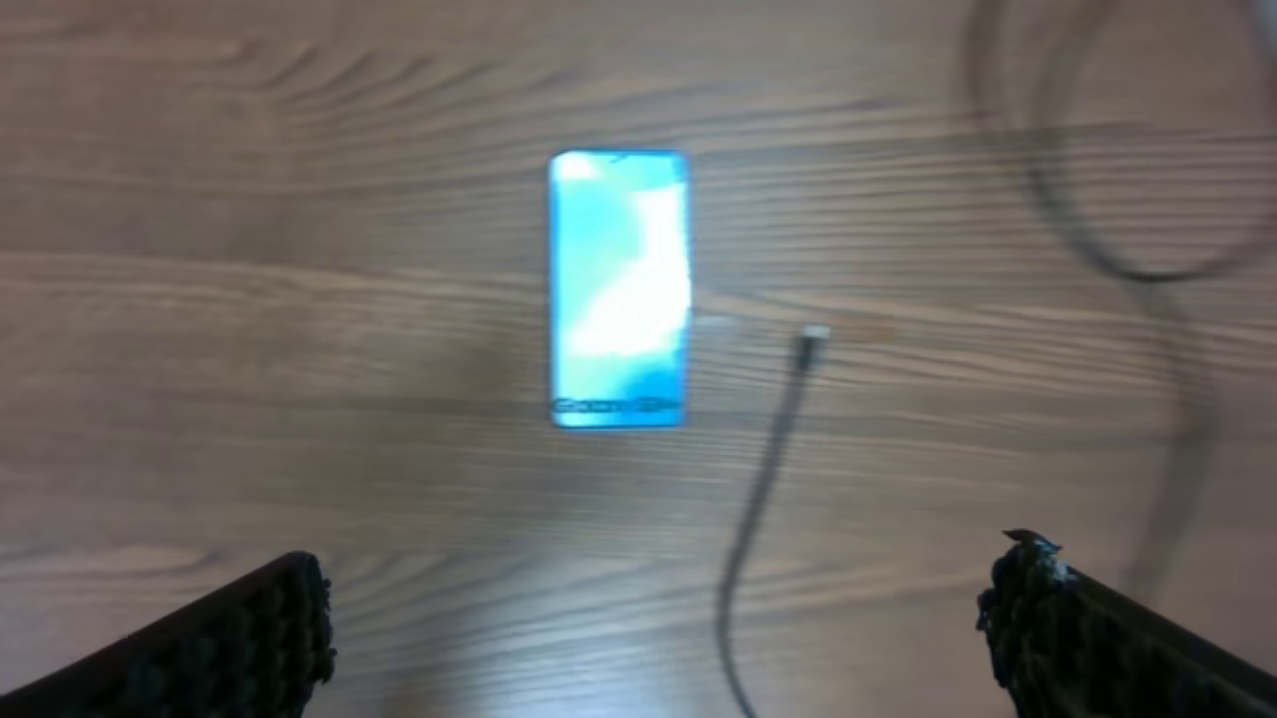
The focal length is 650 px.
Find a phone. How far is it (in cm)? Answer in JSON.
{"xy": [619, 188], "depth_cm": 36.9}
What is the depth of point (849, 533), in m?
0.401
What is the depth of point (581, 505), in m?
0.384
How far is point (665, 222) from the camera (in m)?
0.372
